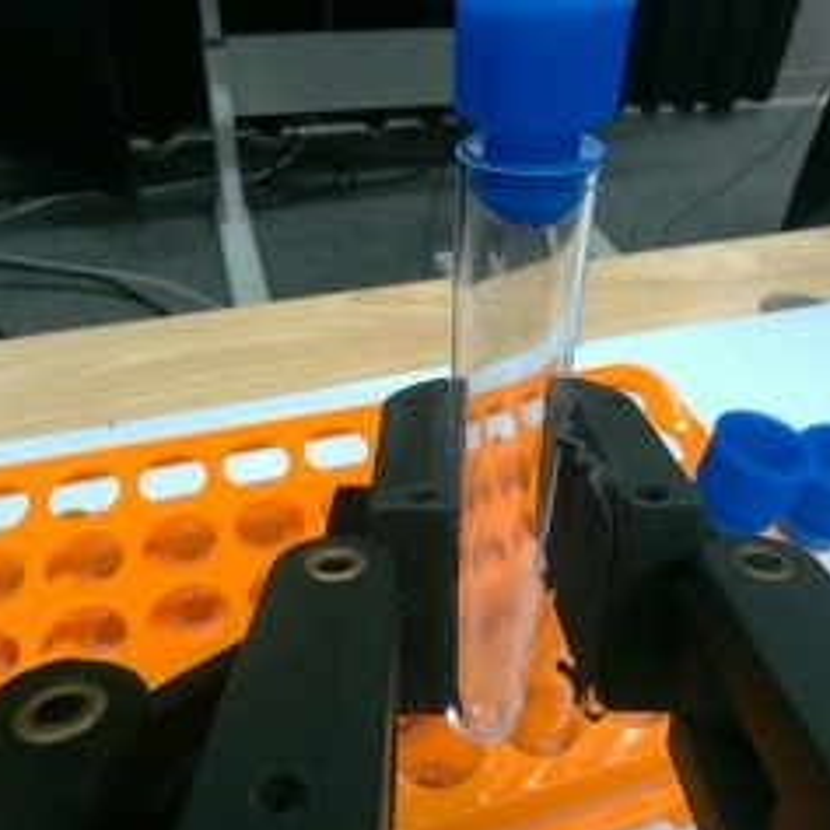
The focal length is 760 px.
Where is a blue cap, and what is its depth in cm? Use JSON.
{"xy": [758, 460], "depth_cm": 11.7}
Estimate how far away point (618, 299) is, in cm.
41.3
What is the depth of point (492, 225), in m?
0.063
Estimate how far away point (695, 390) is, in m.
0.325
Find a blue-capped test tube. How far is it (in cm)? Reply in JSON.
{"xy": [541, 47], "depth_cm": 5.3}
